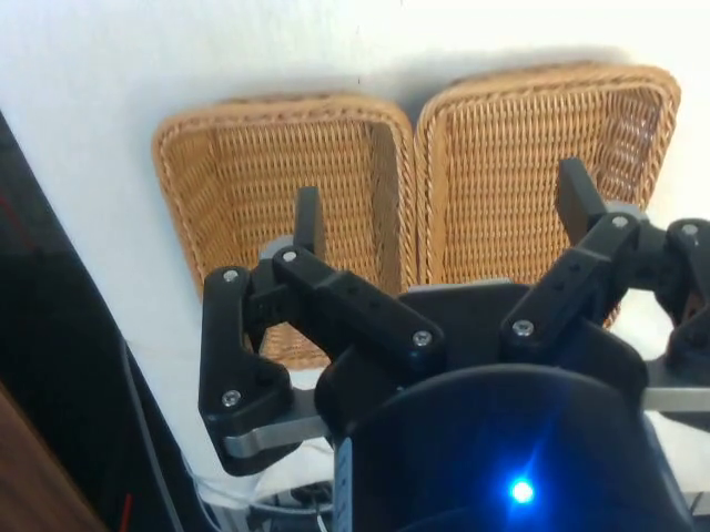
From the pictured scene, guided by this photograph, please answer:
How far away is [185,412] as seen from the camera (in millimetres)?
846

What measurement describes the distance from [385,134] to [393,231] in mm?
94

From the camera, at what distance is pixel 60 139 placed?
0.567 m

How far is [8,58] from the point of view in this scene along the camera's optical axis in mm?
517

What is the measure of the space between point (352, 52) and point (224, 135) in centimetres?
12.6

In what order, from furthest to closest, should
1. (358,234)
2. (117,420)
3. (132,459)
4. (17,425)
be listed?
(117,420) → (132,459) → (17,425) → (358,234)

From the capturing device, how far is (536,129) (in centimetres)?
56.0

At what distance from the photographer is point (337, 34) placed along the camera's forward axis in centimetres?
50.9

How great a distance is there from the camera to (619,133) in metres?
0.553

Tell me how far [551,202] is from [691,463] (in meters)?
0.555

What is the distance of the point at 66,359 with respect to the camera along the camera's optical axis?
1531 millimetres

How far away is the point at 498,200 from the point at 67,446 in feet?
3.448

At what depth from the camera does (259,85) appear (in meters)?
0.537

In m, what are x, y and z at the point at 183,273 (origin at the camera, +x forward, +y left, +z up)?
(0.677, 0.174, 0.005)

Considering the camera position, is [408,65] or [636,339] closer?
[408,65]

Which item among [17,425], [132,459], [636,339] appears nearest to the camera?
[636,339]

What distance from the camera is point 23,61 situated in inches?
20.43

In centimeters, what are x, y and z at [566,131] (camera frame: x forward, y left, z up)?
(56.4, -17.4, 12.2)

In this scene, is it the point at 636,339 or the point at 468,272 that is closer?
the point at 468,272

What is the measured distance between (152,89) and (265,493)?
63.7cm

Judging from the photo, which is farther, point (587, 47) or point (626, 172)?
point (626, 172)

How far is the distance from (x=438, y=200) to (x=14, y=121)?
35.4 centimetres

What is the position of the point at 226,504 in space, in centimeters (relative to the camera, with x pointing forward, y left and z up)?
(99.7, 19.2, -33.4)
